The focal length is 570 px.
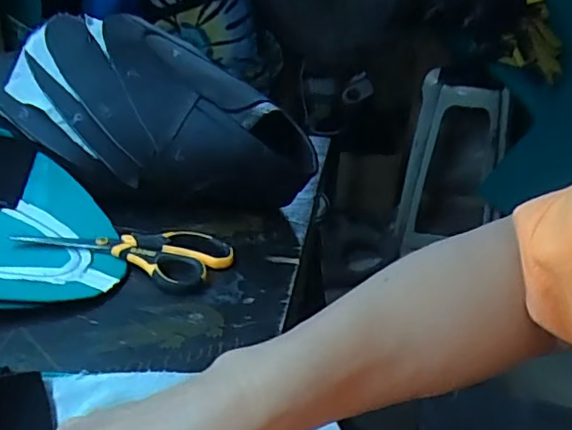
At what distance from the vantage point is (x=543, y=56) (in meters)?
1.602

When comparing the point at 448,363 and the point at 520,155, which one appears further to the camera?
the point at 520,155

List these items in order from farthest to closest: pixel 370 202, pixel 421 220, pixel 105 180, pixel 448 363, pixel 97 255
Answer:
1. pixel 370 202
2. pixel 421 220
3. pixel 105 180
4. pixel 97 255
5. pixel 448 363

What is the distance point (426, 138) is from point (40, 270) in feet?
4.716

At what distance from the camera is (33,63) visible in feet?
1.989

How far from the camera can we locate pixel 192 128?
581 millimetres

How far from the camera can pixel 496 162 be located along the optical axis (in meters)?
1.665

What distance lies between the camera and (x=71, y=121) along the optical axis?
59.0cm

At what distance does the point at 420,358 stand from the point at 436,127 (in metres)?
1.533

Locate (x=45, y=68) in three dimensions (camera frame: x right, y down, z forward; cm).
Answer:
(-24.9, -15.2, 60.2)

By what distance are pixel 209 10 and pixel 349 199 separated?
2.542ft

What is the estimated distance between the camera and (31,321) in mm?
468

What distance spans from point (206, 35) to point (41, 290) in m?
1.388

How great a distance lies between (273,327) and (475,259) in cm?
20.9

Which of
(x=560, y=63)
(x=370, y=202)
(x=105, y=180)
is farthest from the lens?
(x=370, y=202)

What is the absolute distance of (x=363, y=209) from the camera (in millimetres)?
2044

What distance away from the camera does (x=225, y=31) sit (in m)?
1.706

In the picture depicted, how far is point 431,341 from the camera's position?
0.290m

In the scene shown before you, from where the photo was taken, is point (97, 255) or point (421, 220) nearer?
point (97, 255)

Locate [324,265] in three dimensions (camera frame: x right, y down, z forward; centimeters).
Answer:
(11.3, 14.8, 167.7)

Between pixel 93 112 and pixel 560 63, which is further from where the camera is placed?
pixel 560 63

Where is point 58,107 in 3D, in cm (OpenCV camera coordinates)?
(-23.2, -10.9, 59.2)

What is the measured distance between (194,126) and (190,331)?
0.709ft
